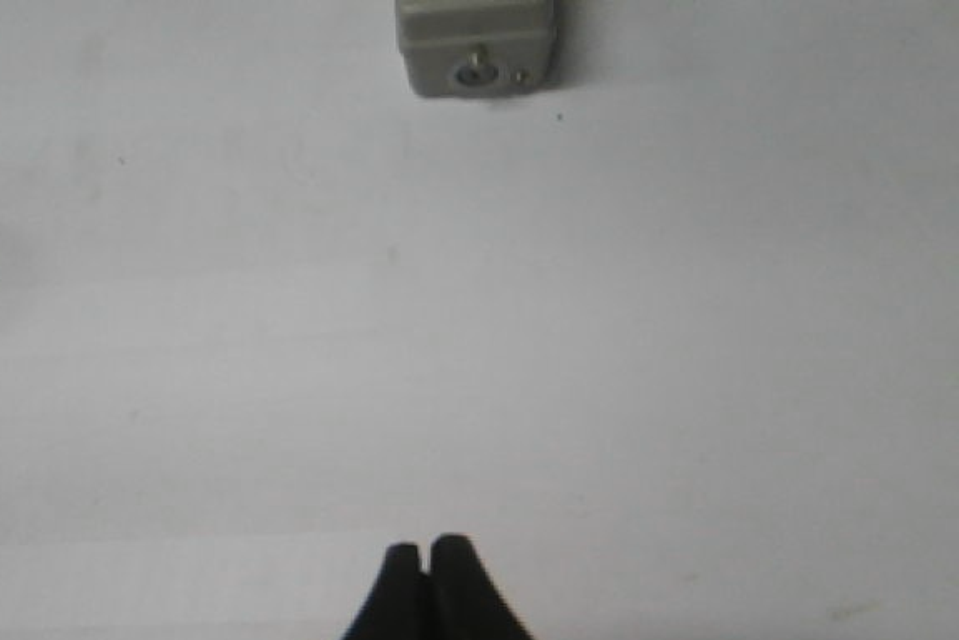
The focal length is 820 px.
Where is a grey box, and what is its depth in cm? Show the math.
Pixel: (466, 49)
Opposite edges: (401, 49), (552, 49)
Apparent size = 552 - 401 = 151 px
Actual size: about 5.8 cm
Depth = focal length * actual size / apparent size = 820 * 5.8 / 151 = 31.5 cm
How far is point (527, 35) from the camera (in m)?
0.308
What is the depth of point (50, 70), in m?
0.366
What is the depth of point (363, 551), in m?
0.292
